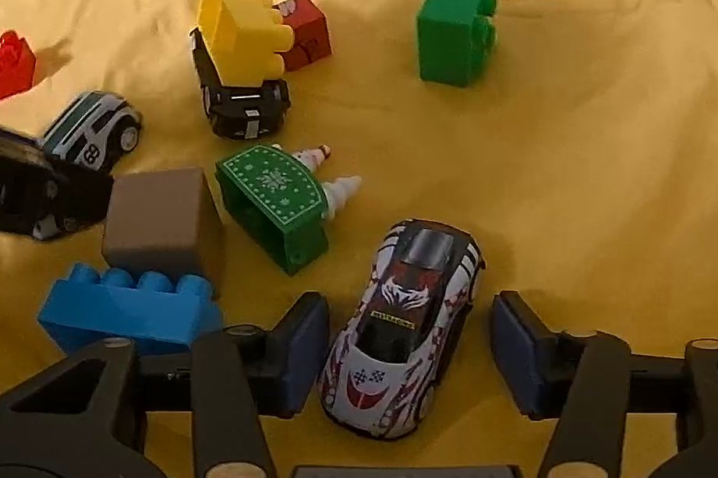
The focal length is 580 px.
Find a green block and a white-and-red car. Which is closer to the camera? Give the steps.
Green block: pixel (456, 26), depth: about 19.9 cm
White-and-red car: pixel (402, 326), depth: about 14.5 cm
Comparison: 14.5 < 19.9
Answer: white-and-red car
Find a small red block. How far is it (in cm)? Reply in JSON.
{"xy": [305, 30], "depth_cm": 22.0}
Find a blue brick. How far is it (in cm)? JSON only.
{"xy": [129, 307], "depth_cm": 13.8}
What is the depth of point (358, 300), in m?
0.167
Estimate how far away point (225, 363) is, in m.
0.083
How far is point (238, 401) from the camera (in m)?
0.073
